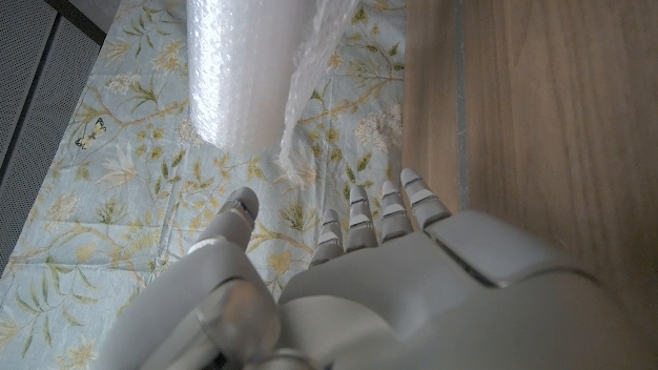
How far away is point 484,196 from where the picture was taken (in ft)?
0.680

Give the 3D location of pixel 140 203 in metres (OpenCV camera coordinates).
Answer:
(-0.425, 0.038, 0.515)

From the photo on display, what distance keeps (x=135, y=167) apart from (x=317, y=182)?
44.2 cm

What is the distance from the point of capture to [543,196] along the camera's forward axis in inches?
5.74

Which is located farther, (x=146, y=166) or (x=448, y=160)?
(x=146, y=166)

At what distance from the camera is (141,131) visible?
1.901 feet

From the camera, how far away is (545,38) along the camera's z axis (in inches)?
6.16

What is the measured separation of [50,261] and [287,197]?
1.717 ft

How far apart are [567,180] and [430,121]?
248 mm

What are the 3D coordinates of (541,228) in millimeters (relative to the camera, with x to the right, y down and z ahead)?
(130, 25, 146)

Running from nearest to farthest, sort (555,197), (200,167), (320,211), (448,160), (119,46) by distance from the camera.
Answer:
(555,197)
(448,160)
(320,211)
(200,167)
(119,46)

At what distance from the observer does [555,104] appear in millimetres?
145

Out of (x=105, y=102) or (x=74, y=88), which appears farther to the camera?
(x=74, y=88)

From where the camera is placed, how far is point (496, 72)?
0.674 feet

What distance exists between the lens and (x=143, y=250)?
47.7 cm

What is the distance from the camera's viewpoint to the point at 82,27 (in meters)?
1.237

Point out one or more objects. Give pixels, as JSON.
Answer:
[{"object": "roll", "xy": [240, 66]}]

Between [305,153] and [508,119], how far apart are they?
0.387m
